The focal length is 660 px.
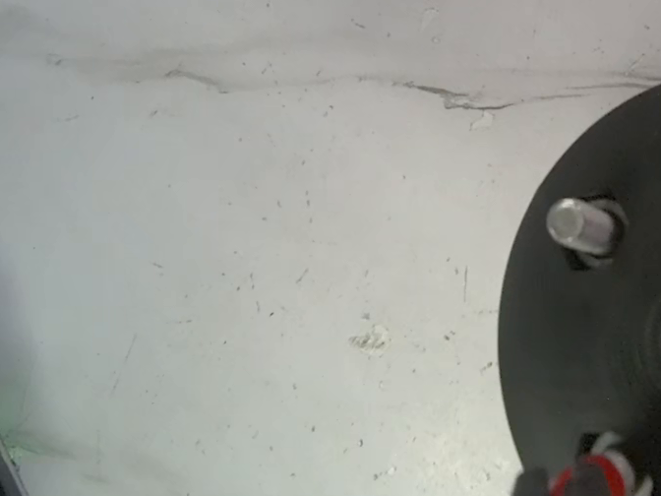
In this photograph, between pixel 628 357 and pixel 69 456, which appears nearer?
pixel 628 357

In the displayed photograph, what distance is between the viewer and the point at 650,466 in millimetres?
104

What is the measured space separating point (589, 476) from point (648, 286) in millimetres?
32

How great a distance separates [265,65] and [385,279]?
0.413 ft

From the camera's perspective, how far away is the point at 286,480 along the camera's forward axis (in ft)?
1.006

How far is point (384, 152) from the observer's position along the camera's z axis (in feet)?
0.960

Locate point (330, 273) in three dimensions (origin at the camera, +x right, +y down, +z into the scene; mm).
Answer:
(2, 9, 305)

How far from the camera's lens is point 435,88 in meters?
0.279

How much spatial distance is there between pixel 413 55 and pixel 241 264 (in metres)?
0.120

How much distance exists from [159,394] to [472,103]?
0.638 feet

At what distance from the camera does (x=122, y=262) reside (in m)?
0.391

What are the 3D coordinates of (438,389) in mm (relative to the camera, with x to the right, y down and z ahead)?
(42, 50, 264)

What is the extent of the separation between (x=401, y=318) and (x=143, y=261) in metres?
0.156

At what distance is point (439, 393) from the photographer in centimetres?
26.4

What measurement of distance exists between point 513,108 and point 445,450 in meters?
0.123

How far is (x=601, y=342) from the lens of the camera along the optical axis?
11.1 centimetres

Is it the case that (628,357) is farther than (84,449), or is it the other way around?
(84,449)

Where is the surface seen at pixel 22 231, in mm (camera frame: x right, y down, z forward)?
(-161, -14, 450)

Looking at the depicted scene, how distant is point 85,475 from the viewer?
385mm

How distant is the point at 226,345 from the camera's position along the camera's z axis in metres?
0.337
